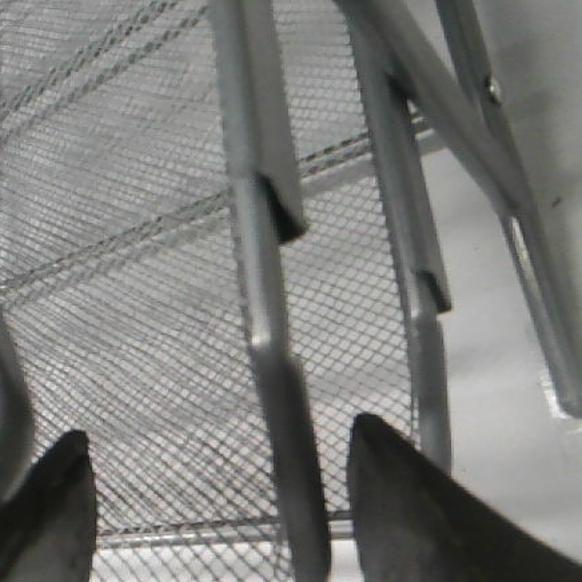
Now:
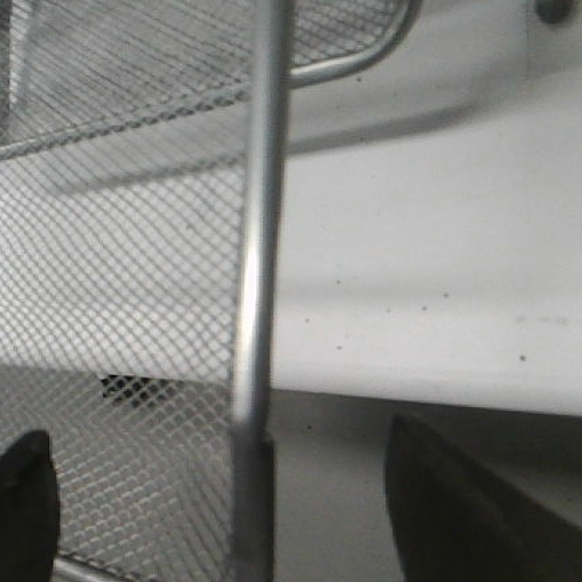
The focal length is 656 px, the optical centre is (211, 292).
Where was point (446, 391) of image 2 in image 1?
out of view
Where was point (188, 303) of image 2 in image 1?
out of view
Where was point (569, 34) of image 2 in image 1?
out of view
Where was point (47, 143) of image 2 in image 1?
hidden
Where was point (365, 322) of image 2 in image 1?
out of view
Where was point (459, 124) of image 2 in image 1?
hidden
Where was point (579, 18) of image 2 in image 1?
out of view
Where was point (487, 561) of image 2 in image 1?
on the gripper
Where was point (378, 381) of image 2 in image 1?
out of view
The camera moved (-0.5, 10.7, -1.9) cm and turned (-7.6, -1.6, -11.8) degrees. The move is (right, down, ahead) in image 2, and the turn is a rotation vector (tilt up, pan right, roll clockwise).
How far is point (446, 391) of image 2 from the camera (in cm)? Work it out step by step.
In image 1: out of view, so can't triangulate
Depth ≈ 20.1 cm
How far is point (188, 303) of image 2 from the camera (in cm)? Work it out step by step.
In image 1: out of view, so can't triangulate
Depth ≈ 26.5 cm
